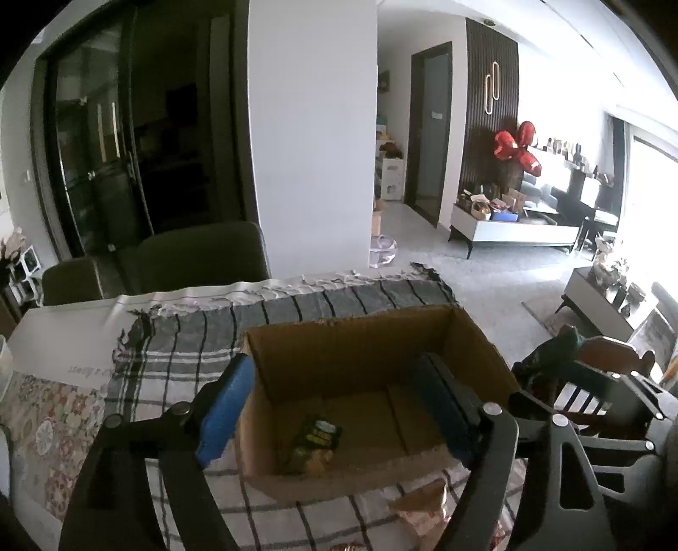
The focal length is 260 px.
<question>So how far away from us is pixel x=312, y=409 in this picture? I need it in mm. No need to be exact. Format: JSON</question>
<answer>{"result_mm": 315}</answer>
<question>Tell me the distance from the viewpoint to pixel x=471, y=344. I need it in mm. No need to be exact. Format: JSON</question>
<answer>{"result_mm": 248}</answer>
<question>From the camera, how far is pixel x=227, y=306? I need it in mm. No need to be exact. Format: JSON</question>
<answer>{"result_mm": 502}</answer>
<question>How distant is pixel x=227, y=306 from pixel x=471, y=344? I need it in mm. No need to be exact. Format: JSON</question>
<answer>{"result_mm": 448}</answer>
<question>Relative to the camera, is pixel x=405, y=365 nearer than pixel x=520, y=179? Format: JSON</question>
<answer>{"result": true}</answer>
